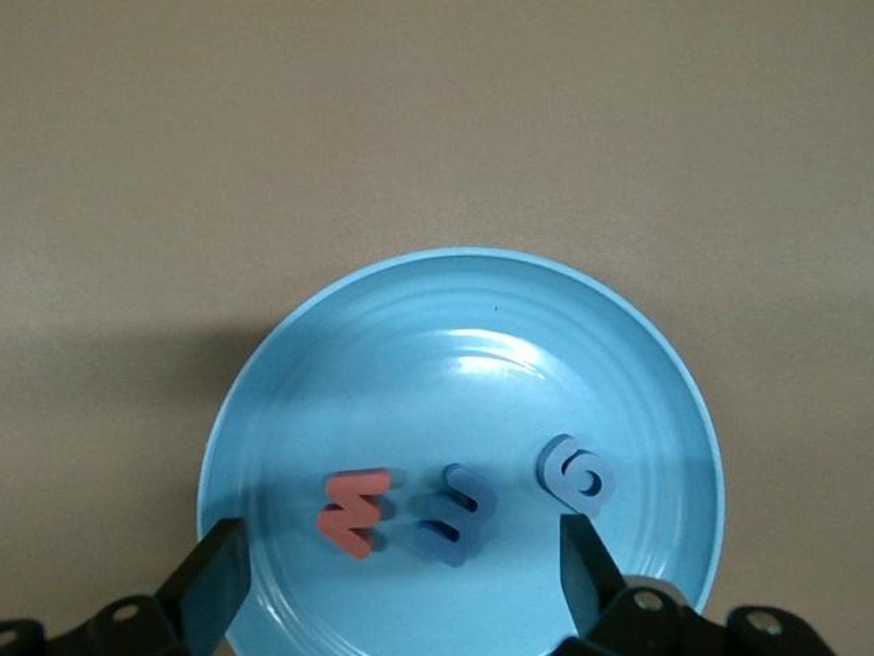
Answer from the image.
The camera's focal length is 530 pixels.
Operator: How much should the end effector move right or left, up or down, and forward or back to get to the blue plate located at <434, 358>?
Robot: 1 cm right, then 4 cm up, then 5 cm forward
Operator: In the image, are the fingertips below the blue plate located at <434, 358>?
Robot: yes
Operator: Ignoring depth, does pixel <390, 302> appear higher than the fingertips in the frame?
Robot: yes
